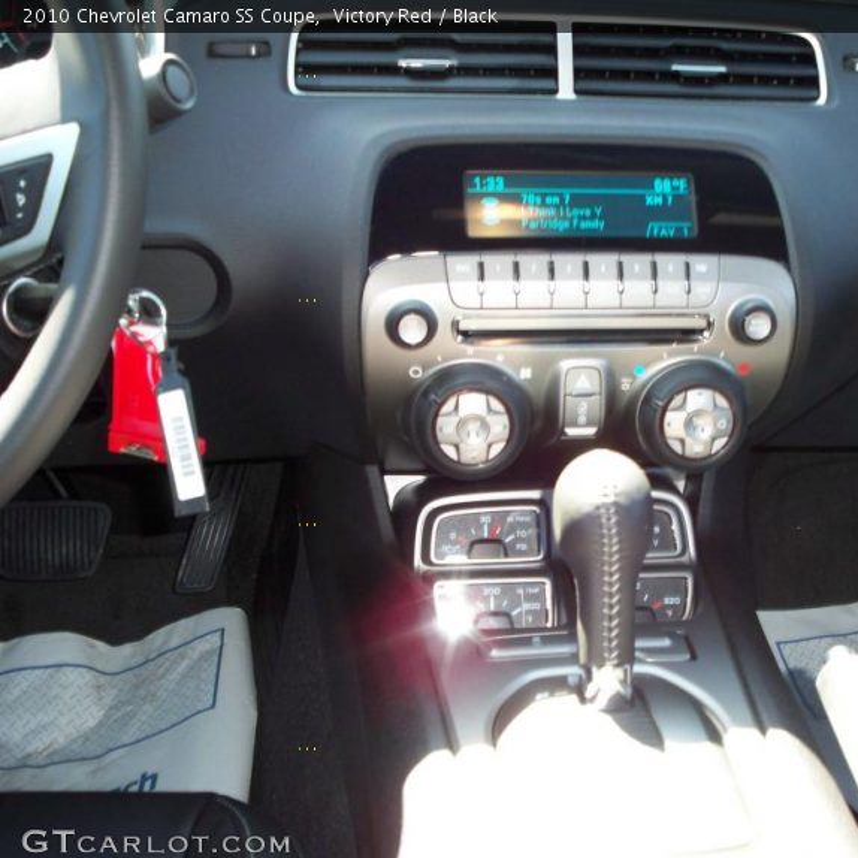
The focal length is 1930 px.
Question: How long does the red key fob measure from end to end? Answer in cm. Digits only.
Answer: 7.2

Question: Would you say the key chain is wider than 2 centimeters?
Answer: Yes

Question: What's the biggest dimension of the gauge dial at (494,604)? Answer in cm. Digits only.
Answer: 7.1

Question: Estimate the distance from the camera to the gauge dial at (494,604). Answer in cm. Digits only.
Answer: 121.1

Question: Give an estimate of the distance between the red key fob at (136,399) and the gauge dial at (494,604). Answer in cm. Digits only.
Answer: 26.7

